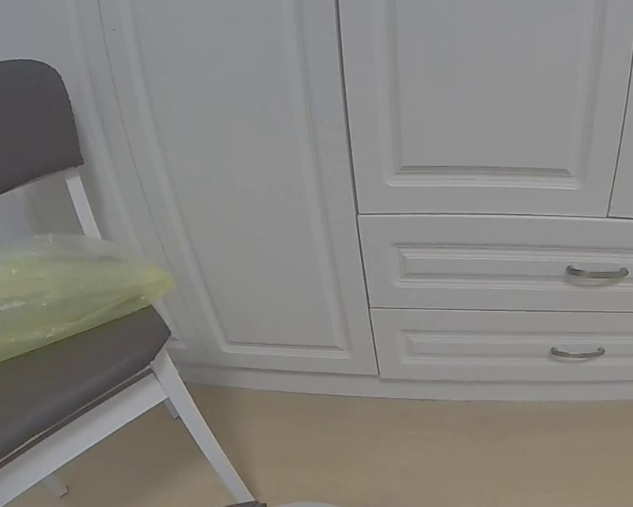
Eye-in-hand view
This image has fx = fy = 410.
Work out how far the spot at <113, 25> is from the camera's viewpoint. Use centimetres. No need to be exact. Digits only. 63
camera to the spot at <269, 460> distance pls
Use centimetres. No need to be exact. Digits only. 79
Which is closer to where the photo was taken from, the spot at <245, 5> or the spot at <255, 326>? spot at <245, 5>
How far off is the spot at <272, 9> from whoever took this picture (centimetres)? No need to be exact. Digits only. 55
farther from camera: the spot at <489, 463> or the spot at <479, 64>? spot at <489, 463>
How far is it from the spot at <245, 5> over to the spot at <479, 64> (centimetres)? No need to be exact. Digits only. 34
